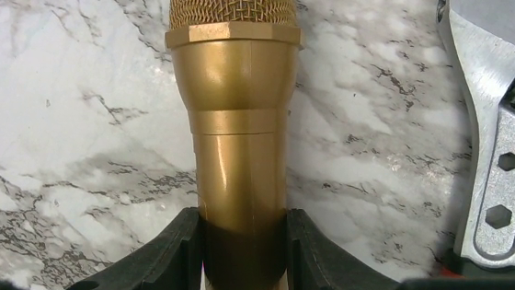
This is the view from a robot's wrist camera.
The arm nudges the silver wrench at pixel column 503, row 131 directly toward the gold microphone at pixel column 239, row 178. In which image direction does the silver wrench at pixel column 503, row 131 move, right or left? left
Using column numbers that increase to the right, is the column of the gold microphone at pixel column 239, row 178 the smaller number compared with the silver wrench at pixel column 503, row 131? yes
